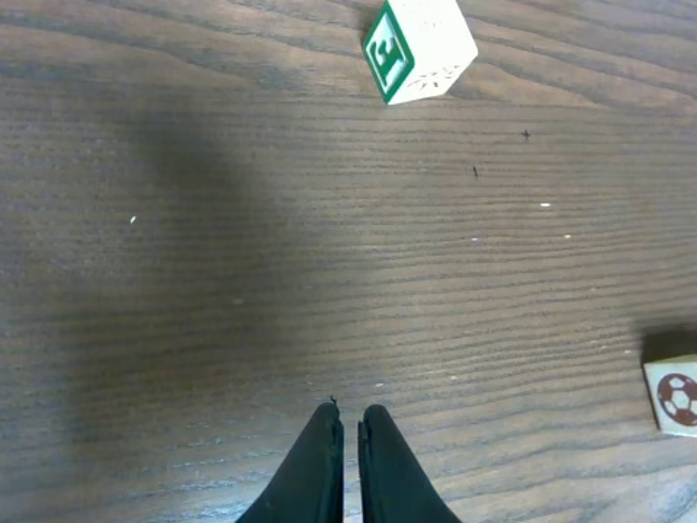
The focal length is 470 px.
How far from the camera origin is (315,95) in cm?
19.1

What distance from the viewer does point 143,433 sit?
144mm

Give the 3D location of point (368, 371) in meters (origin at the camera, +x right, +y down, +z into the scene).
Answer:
(0.007, 0.040, 0.171)

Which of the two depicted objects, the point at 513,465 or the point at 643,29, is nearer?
the point at 513,465

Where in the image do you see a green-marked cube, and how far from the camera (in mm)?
(420, 53), 176 mm

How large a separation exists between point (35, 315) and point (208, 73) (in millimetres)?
104

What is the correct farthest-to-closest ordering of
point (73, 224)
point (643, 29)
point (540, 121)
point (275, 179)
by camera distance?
point (643, 29) > point (540, 121) > point (275, 179) > point (73, 224)

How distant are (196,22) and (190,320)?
115 mm

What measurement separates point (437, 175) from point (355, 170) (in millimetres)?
38

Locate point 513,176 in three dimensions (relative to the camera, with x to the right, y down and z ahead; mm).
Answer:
(75, -39, 214)

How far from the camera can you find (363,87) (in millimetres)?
200

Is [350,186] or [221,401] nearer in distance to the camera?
[221,401]

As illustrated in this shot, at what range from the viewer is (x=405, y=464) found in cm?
6.8

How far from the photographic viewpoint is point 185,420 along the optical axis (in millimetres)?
148

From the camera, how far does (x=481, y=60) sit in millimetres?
225

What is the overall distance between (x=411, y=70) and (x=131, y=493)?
17.1cm

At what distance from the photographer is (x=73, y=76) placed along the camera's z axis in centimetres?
16.3

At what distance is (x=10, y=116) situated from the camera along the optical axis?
0.503 feet
